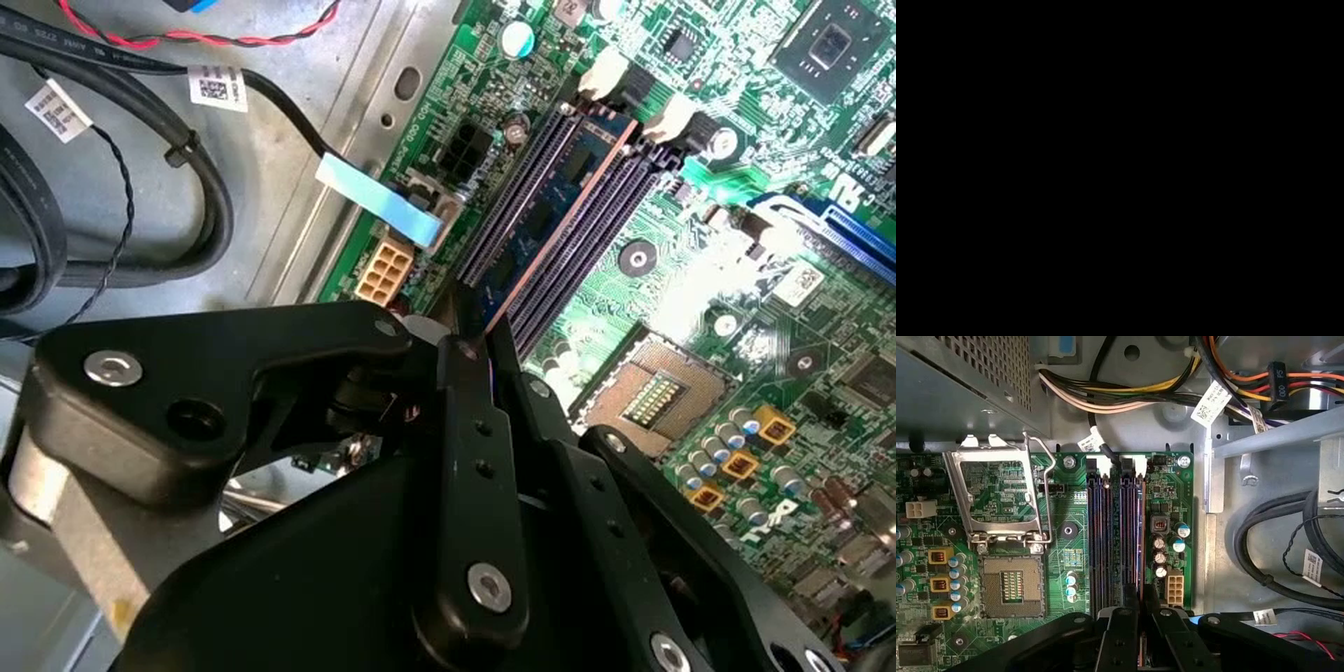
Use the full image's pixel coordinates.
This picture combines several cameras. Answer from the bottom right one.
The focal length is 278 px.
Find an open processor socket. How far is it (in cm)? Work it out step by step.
Pixel: (1011, 584)
Opposite edges: (982, 587), (1043, 586)
Size in pixels = √((1043 - 982)² + (587 - 586)²) = 61 px
Actual size ≈ 4.0 cm
Distance = focal length · actual size / size in pixels = 278 · 4.0 / 61 = 18.2 cm
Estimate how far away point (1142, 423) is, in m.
0.183
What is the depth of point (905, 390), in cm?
8.0
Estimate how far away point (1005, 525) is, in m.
0.171
